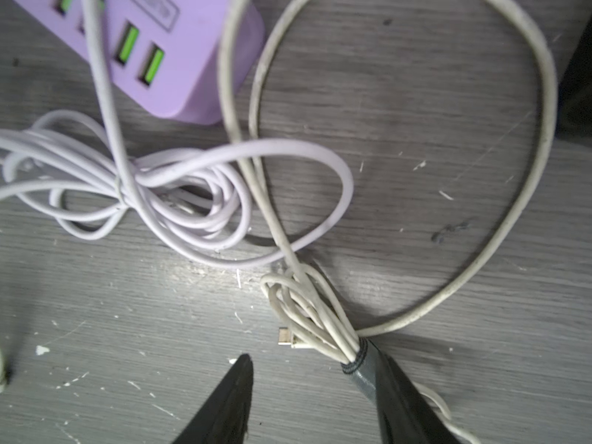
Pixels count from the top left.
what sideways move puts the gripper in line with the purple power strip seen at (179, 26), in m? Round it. 0.04 m to the left.
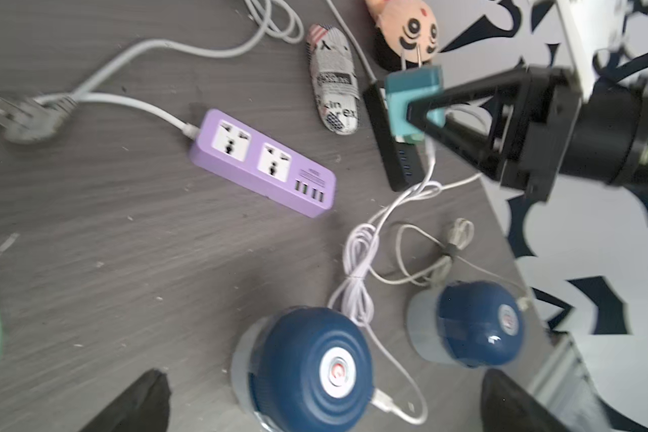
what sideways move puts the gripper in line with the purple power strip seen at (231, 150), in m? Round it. 0.08 m to the left.
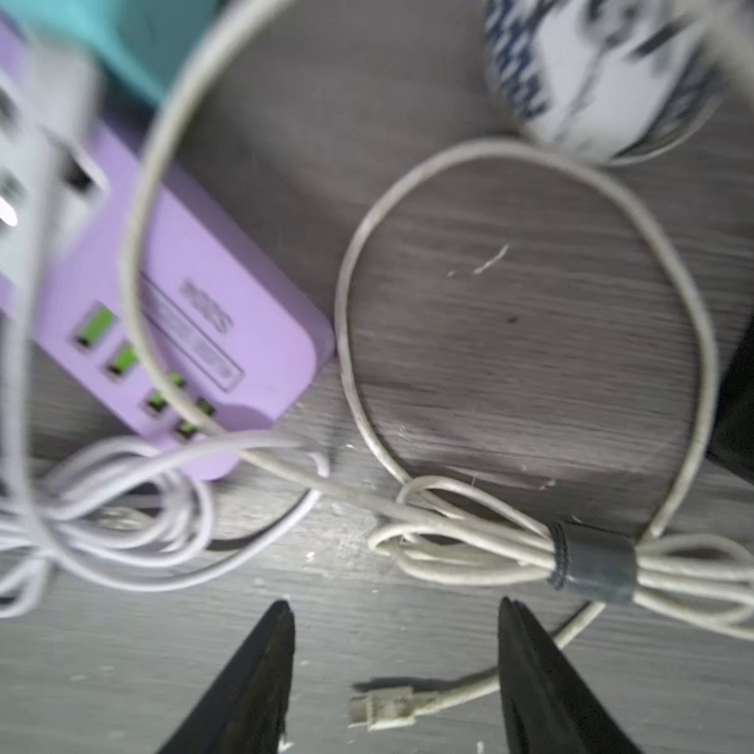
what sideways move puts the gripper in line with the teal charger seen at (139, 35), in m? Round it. 0.06 m to the left.
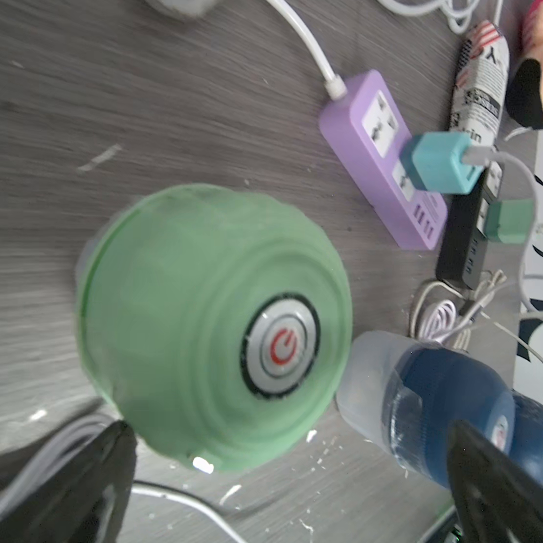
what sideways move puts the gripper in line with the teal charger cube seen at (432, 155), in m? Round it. 0.11 m to the right.
